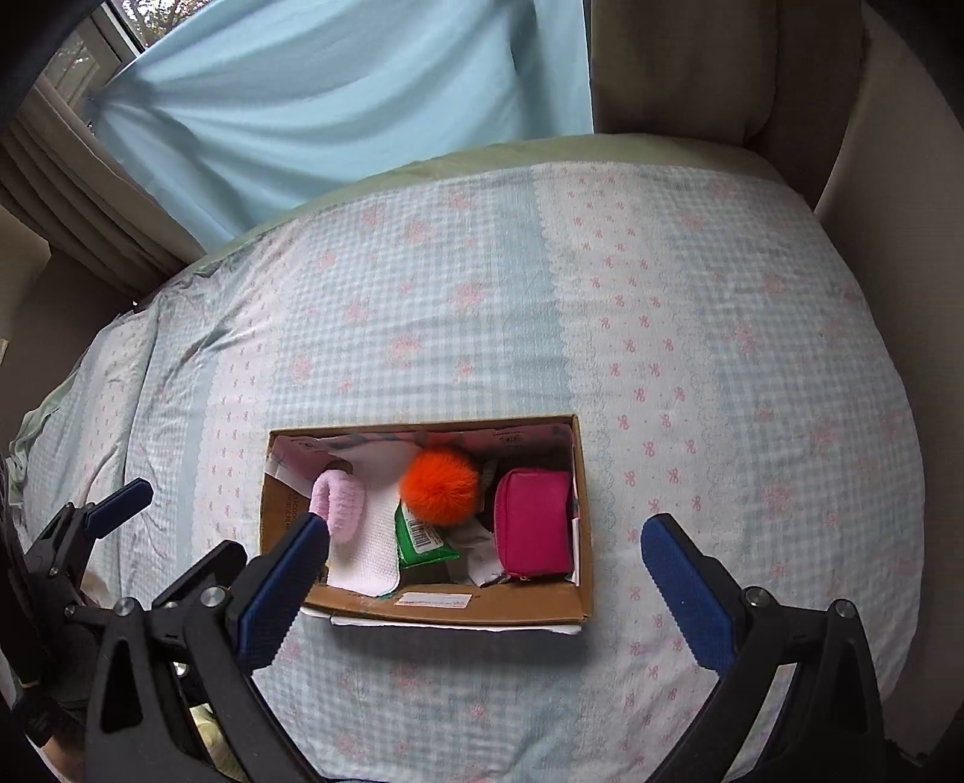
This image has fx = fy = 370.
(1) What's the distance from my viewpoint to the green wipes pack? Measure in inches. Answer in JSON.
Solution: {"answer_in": 13.3}
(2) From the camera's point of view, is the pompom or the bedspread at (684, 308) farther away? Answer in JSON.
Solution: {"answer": "bedspread"}
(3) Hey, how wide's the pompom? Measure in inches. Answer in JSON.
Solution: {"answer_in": 2.8}
